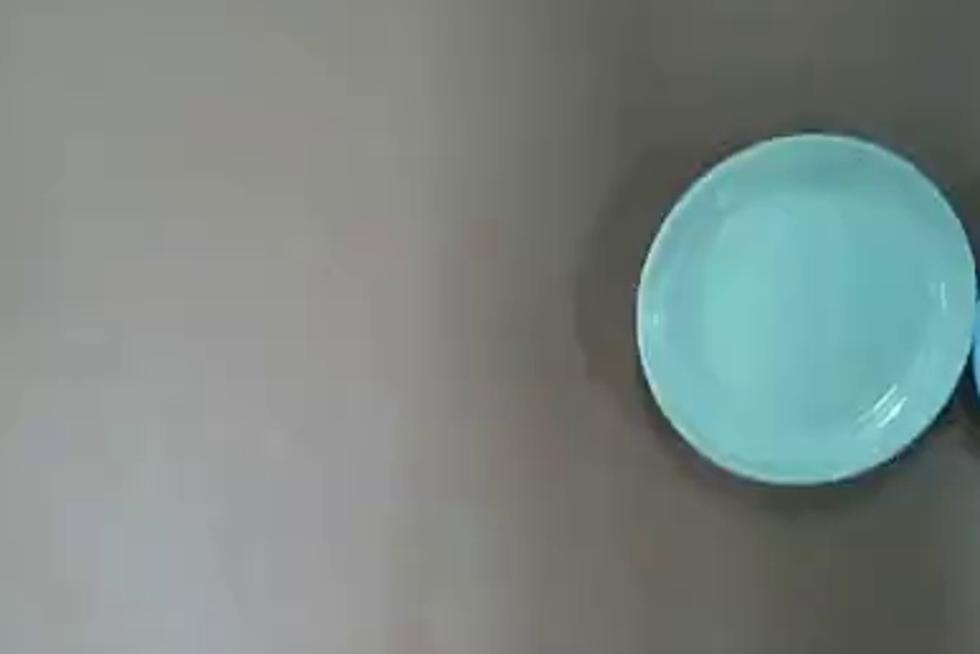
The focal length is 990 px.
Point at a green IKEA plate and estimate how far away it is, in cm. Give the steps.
Pixel: (806, 295)
Edge pixels: (805, 135), (805, 482)
Apparent span = 482 - 135 = 347 px
True span ≈ 20.0 cm
Depth = focal length * true span / apparent span = 990 * 20.0 / 347 = 57.1 cm
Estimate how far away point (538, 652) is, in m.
0.609
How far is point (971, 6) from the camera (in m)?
0.567
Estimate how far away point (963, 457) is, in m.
0.596
